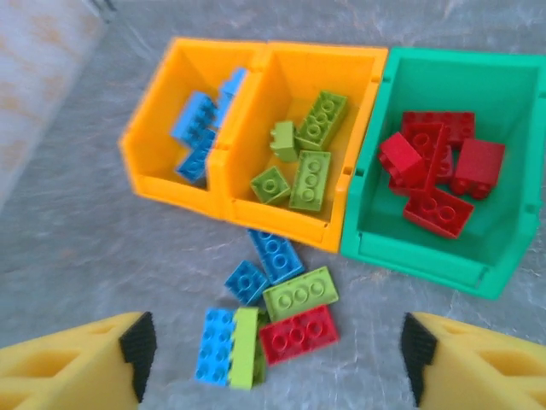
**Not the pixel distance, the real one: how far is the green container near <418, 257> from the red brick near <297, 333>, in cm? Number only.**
11.9

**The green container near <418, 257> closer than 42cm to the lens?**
yes

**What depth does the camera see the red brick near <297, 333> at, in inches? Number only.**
11.3

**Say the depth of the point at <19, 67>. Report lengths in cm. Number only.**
55.0

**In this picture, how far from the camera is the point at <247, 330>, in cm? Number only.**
28.7

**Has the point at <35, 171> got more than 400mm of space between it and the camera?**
yes

